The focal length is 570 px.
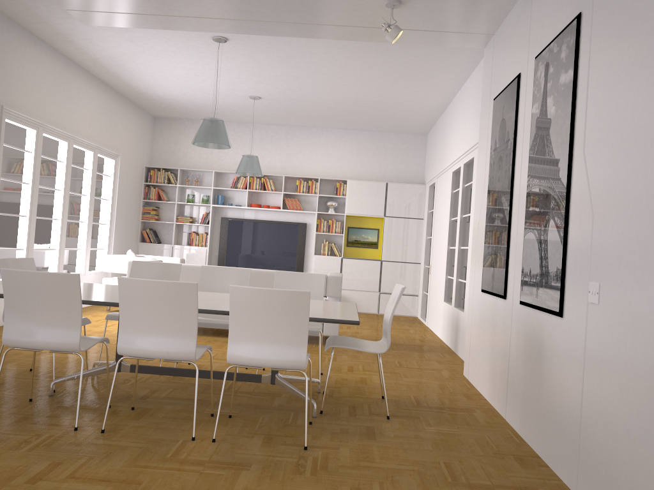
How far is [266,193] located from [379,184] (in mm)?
2195

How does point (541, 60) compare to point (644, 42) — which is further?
point (541, 60)

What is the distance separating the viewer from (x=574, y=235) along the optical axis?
10.4 feet

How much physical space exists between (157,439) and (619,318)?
2556 millimetres

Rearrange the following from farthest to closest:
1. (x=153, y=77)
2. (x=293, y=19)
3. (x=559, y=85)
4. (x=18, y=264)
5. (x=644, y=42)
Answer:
(x=153, y=77), (x=293, y=19), (x=18, y=264), (x=559, y=85), (x=644, y=42)

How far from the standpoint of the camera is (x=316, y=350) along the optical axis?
6.45 m

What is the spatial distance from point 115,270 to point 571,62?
6911 mm

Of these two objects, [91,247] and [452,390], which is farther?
[91,247]

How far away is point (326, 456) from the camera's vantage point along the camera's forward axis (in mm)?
3212

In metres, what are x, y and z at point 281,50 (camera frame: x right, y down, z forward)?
(-0.55, -2.19, 6.80)

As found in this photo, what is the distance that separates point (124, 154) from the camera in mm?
9793

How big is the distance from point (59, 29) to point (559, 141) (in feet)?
19.1

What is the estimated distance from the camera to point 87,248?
341 inches

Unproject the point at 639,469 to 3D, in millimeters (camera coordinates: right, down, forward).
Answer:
(1291, 976, 2339)

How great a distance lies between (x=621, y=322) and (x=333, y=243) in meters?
8.20

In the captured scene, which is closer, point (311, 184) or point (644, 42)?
point (644, 42)

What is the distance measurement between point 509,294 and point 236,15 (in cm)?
356

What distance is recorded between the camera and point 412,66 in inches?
277

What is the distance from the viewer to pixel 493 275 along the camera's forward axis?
15.6 feet

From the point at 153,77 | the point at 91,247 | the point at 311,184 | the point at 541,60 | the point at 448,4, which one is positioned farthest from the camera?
the point at 311,184

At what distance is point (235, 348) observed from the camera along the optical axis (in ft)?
11.0

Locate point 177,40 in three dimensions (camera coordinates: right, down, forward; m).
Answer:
(-1.77, -2.28, 6.70)

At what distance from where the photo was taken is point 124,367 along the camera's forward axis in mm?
4308
